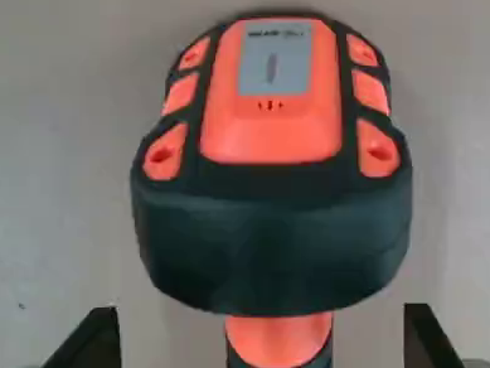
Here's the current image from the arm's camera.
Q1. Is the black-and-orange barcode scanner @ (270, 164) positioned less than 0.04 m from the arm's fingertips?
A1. No

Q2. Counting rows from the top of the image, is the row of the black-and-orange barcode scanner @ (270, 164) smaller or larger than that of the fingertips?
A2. Smaller

